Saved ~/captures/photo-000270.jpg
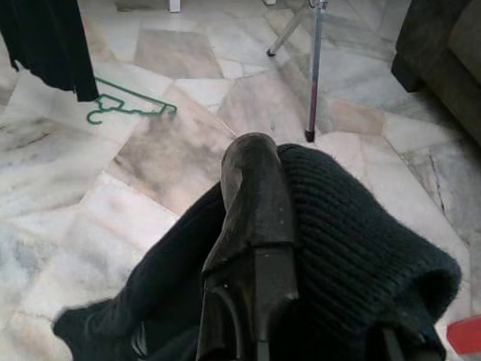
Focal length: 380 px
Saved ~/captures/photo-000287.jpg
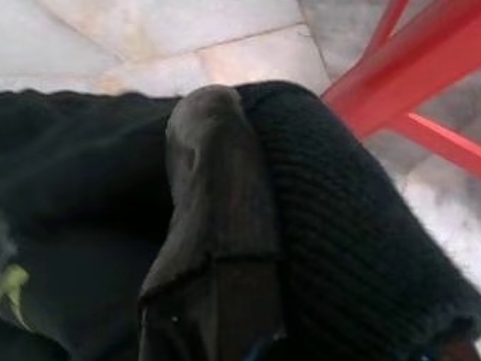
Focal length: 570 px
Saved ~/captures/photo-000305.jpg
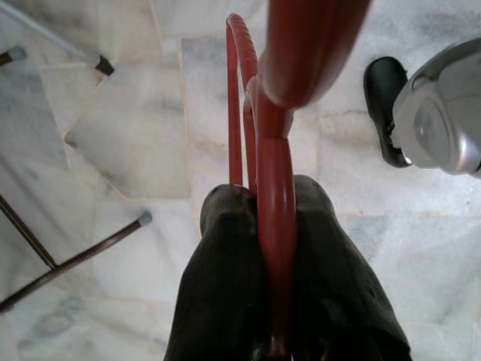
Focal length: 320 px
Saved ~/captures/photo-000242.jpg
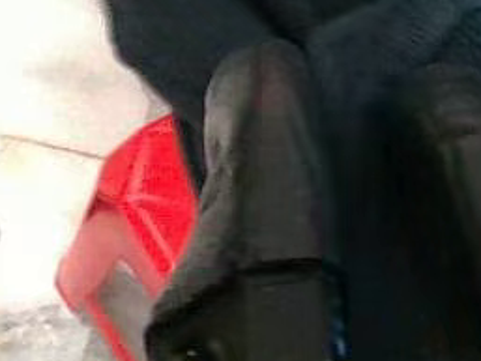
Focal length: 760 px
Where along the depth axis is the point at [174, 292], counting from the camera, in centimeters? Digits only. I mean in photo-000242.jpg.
6.5
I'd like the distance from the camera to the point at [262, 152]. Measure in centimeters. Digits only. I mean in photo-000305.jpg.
6.6
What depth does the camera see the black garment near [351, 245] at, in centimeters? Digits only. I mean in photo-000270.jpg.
6.5
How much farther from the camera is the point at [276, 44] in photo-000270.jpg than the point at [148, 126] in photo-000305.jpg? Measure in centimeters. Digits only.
60.0
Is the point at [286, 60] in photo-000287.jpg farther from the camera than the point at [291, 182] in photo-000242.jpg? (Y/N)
Y
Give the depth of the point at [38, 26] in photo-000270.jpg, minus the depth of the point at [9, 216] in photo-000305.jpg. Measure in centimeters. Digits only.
-14.3
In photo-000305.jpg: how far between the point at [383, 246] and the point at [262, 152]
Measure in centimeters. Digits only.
68.0
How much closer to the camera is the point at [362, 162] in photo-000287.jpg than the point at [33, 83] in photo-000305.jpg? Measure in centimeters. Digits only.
66.7
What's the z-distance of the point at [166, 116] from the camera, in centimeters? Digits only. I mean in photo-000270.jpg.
110.6
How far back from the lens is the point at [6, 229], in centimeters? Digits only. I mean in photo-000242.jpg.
83.4
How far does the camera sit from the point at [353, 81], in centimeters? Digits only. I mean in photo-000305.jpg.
56.5
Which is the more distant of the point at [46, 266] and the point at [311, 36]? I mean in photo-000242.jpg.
point at [46, 266]
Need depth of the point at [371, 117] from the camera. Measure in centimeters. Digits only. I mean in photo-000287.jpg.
69.2
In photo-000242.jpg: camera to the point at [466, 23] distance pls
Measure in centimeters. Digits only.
9.6
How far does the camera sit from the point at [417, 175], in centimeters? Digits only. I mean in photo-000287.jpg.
81.7
